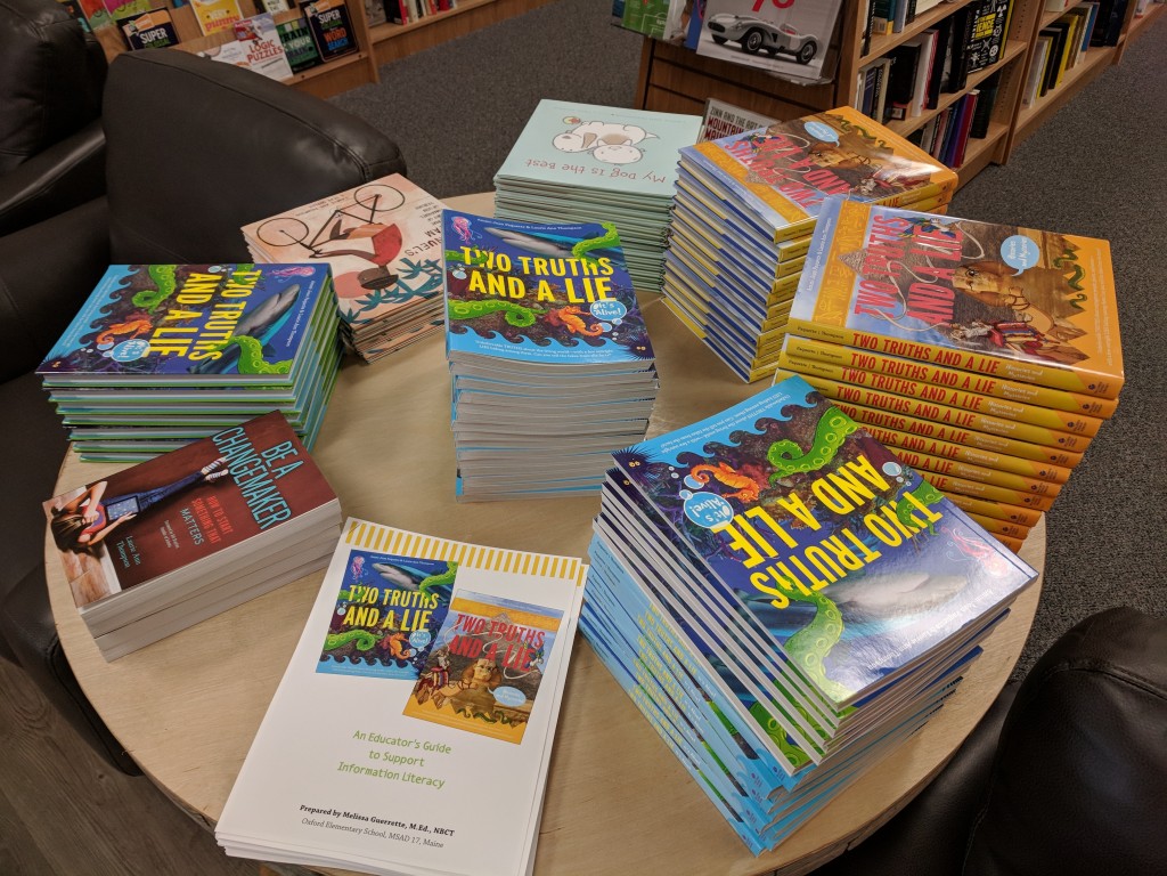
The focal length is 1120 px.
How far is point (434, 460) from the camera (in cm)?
90.4
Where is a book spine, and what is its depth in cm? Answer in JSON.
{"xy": [962, 358], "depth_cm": 74.3}
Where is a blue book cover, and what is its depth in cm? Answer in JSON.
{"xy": [823, 538], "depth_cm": 67.3}
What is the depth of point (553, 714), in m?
0.73
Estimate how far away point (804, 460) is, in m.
0.72
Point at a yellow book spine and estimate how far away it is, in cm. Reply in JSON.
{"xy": [953, 378], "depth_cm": 75.1}
